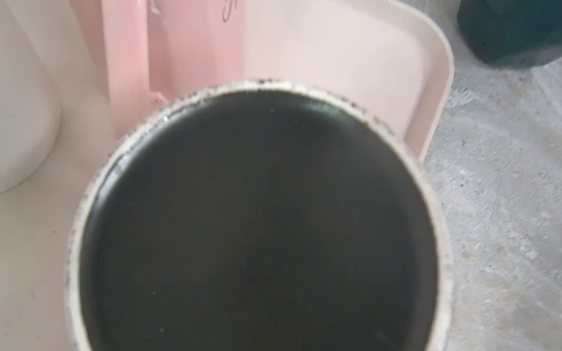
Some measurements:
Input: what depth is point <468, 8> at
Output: 24.9 cm or so.
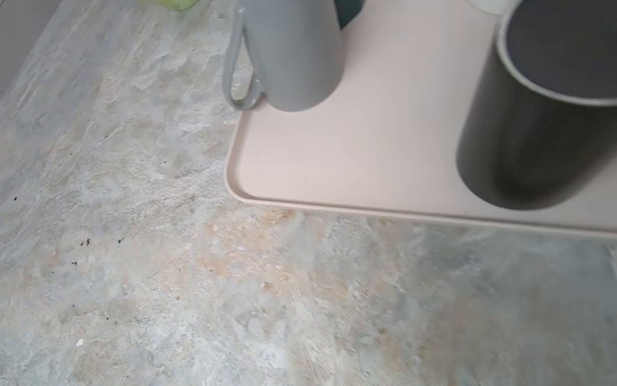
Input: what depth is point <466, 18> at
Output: 32.9 cm or so.
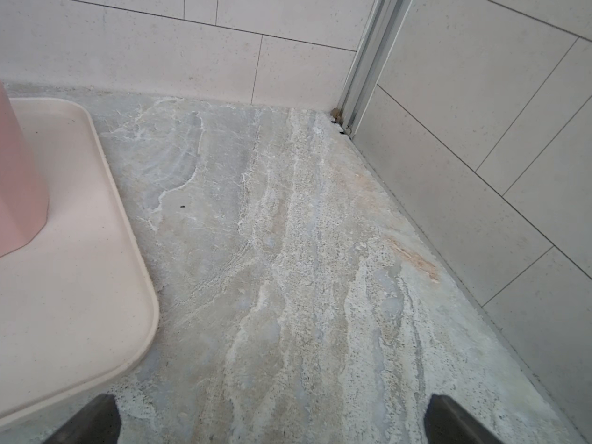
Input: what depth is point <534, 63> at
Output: 28.5 cm or so.
